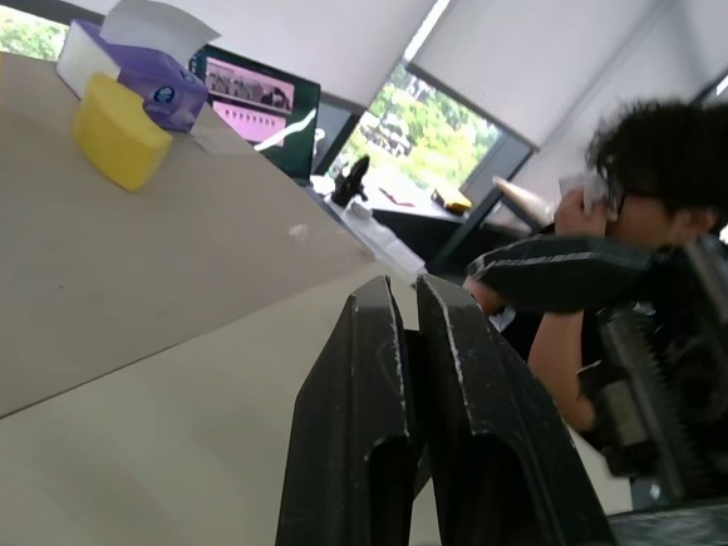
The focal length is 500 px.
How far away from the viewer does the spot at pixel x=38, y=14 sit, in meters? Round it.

roughly 0.61 meters

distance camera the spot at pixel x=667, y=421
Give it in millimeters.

roughly 134 millimeters

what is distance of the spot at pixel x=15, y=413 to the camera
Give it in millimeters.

roughly 236 millimeters

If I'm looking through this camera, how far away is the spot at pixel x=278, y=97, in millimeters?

roughly 974 millimeters

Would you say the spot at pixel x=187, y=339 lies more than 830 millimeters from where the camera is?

nope

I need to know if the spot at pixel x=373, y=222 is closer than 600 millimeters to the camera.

nope

